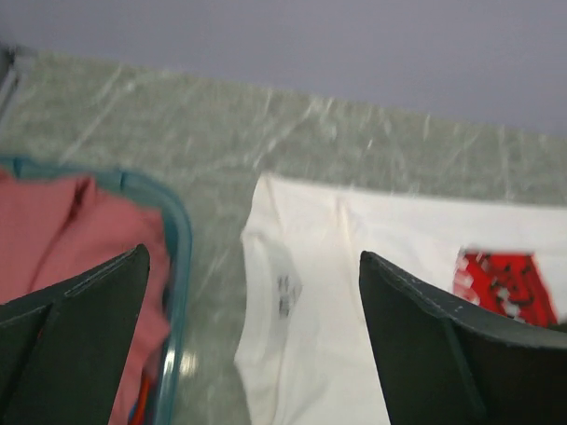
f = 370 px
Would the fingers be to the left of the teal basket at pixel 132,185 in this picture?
No

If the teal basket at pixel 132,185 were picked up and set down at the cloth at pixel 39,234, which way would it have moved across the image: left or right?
Left

